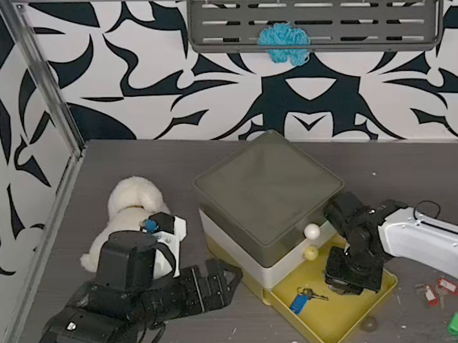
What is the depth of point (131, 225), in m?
0.940
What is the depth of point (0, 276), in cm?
95.9
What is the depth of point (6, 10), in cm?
95.9
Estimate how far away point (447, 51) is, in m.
1.090
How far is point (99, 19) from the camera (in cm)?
101.1
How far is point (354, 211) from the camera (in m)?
0.804
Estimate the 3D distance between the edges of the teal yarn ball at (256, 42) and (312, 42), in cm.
10.7
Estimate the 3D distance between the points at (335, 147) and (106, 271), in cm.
80.1
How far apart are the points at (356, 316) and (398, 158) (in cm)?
52.0
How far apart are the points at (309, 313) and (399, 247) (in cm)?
31.0
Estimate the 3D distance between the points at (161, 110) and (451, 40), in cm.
68.5
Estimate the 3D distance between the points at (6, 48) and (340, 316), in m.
0.852
